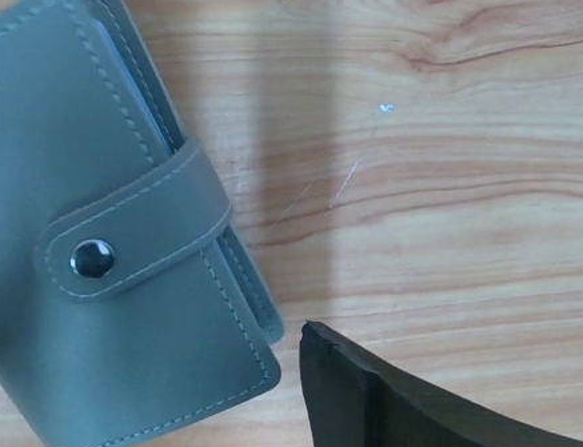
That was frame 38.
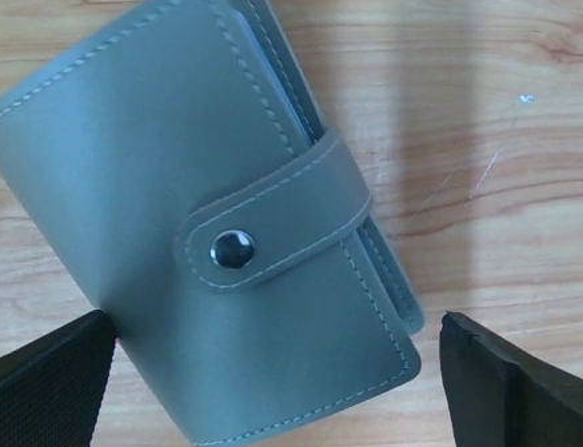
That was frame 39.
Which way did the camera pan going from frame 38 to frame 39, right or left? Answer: Left.
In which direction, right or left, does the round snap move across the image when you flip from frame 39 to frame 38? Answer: Left.
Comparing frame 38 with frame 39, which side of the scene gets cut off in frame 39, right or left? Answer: Right.
